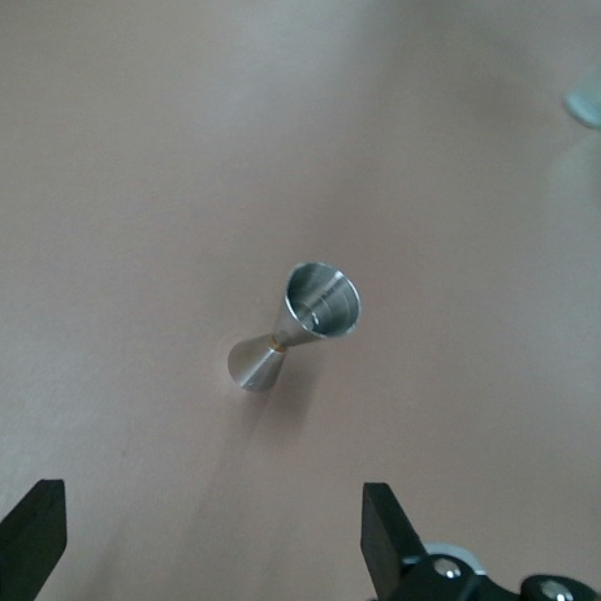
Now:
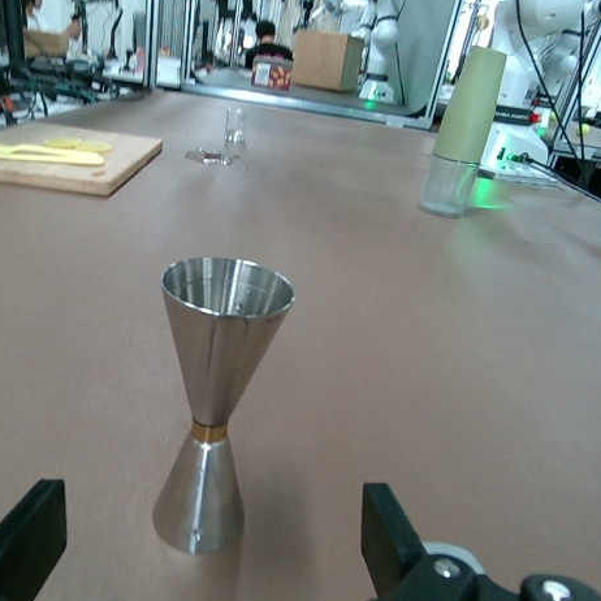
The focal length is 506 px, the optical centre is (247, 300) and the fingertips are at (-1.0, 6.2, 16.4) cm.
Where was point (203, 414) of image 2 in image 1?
[278, 337]
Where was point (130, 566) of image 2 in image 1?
[206, 379]
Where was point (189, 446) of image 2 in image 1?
[263, 343]
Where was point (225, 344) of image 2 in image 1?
[299, 336]
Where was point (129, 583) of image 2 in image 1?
[203, 390]
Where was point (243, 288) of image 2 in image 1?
[326, 310]
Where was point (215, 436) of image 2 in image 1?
[279, 349]
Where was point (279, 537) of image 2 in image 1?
[291, 396]
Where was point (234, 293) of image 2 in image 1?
[320, 309]
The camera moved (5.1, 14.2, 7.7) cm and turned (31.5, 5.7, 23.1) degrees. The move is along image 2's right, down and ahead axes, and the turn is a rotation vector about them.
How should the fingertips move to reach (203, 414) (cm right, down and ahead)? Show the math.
Same point in image 1: (278, 337)
Lens distortion: small
With the camera's turn undone = (278, 337) rotated by (-31.5, -5.7, -23.1) degrees = (308, 644)
Parallax in y = 644 - 414 = 230 px
Pixels from centre = 644 - 300 = 344 px
Depth = (focal length × move down - pixels from centre × move ahead) / parallax = (506 × 14.2 - 344 × 7.7) / 230 = (7185.2 - 2648.8) / 230 = 4536.4 / 230 = 19.7 cm
Right of the camera = (x - centre x) × depth / focal length = (203 - 247) × 19.7 / 506 = -1.7 cm
Down from the camera = (y - centre y) × depth / focal length = (414 - 300) × 19.7 / 506 = 4.4 cm
Offset = (right, down, depth) - fingertips = (-1.7, 4.4, 19.7) - (-1.0, 6.2, 16.4) = (-0.7, -1.8, 3.3) cm
Between the fingers? no
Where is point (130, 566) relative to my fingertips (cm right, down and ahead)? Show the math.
Same point in image 1: (206, 379)
Lens distortion: small
With the camera's turn undone = (206, 379) rotated by (-31.5, -5.7, -23.1) degrees = (249, 751)
Parallax in y = 751 - 566 = 185 px
Pixels from centre = 751 - 300 = 451 px
Depth = (focal length × move down - pixels from centre × move ahead) / parallax = (506 × 14.2 - 451 × 7.7) / 185 = (7185.2 - 3472.7) / 185 = 3712.5 / 185 = 20.1 cm
Right of the camera = (x - centre x) × depth / focal length = (130 - 247) × 20.1 / 506 = -4.6 cm
Down from the camera = (y - centre y) × depth / focal length = (566 - 300) × 20.1 / 506 = 10.6 cm
Offset = (right, down, depth) - fingertips = (-4.6, 10.6, 20.1) - (-1.0, 6.2, 16.4) = (-3.6, 4.4, 3.7) cm
Between the fingers? no
